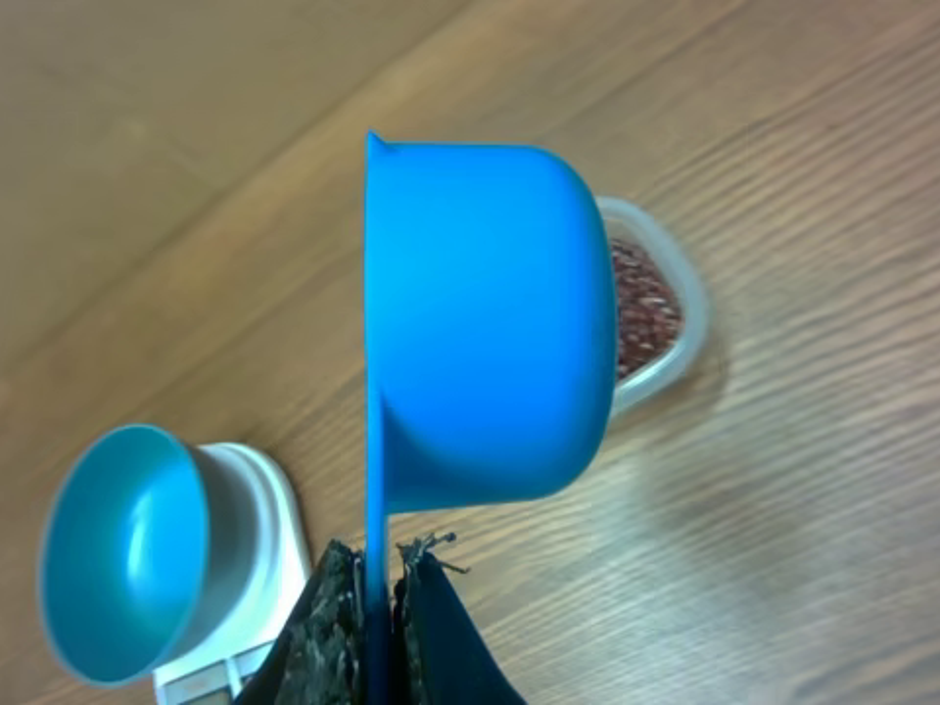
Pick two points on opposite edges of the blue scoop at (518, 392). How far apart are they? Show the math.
Actual size: about 3.8 cm
Opposite edges: (367, 392), (611, 392)
Apparent size = 611 - 367 = 244 px
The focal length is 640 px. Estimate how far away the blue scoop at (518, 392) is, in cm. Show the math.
Distance = focal length * actual size / apparent size = 640 * 3.8 / 244 = 10.0 cm
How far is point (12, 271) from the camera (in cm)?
64.0
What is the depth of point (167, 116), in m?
0.55
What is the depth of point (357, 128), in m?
0.56
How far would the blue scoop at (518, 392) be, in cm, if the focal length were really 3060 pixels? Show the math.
Distance = focal length * actual size / apparent size = 3060 * 3.8 / 244 = 47.7 cm
